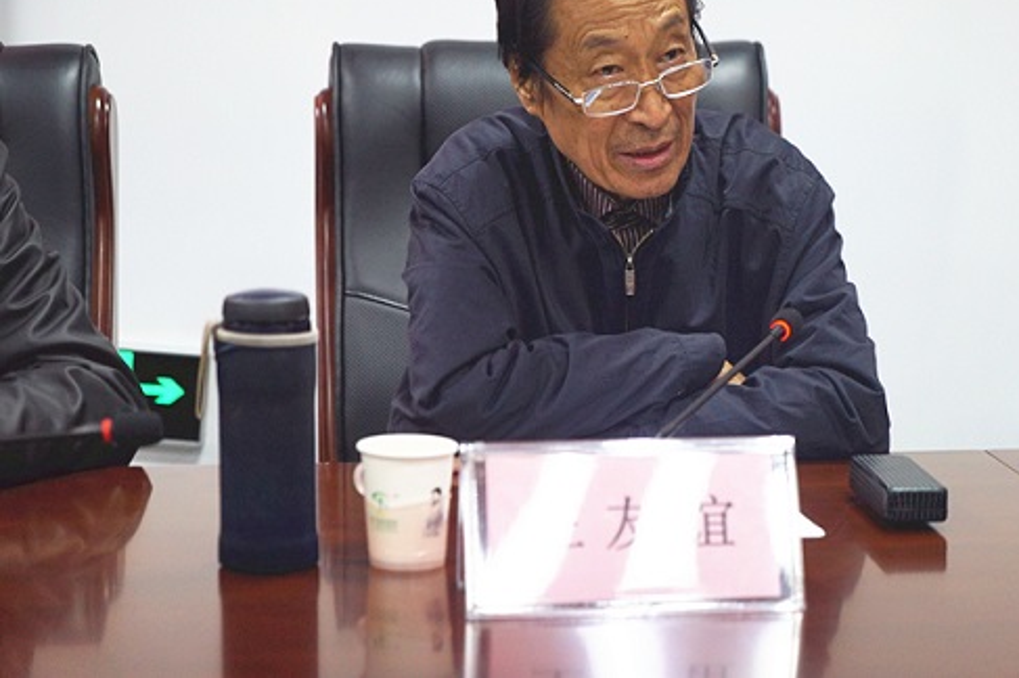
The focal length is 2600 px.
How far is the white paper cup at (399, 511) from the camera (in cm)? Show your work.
Edge pixels: (405, 433), (405, 573)
Actual size ~ 9.7 cm
Size in pixels = 573 - 433 = 140 px
Distance = focal length * actual size / size in pixels = 2600 * 9.7 / 140 = 180.1 cm
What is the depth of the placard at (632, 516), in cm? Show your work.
Edge pixels: (460, 529), (800, 518)
Actual size ~ 22.6 cm
Size in pixels = sqrt((800 - 460)**2 + (529 - 518)**2) = 340 px
Distance = focal length * actual size / size in pixels = 2600 * 22.6 / 340 = 172.8 cm
